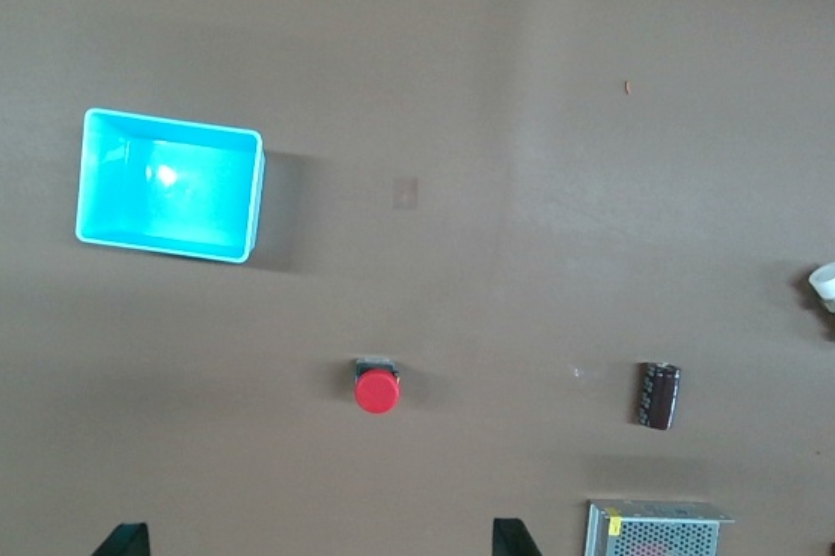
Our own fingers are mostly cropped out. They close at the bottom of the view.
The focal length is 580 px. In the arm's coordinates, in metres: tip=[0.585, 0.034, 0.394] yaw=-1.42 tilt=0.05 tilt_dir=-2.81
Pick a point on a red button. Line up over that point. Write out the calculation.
Red button: pixel (378, 387)
Where the gripper would land: (347, 322)
Offset right in the picture: about 0.026 m
Offset up in the picture: about -0.045 m
Picture right, in the arm's axes = (cos(yaw), sin(yaw)) = (cos(-1.42), sin(-1.42)) = (0.150, -0.989)
Picture up, in the arm's axes = (-sin(yaw), cos(yaw)) = (0.989, 0.150)
Move = offset right * picture right + offset up * picture up = 0.026 * (0.150, -0.989) + (-0.045) * (0.989, 0.150) = (-0.041, -0.032) m
Goal = tip + move = (0.585, 0.034) + (-0.041, -0.032) = (0.544, 0.002) m
Distance to move = sqrt((-0.041)^2 + (-0.032)^2) = 0.052 m
Lined up already (within 0.02 m)? 0.052 >= 0.02, so no
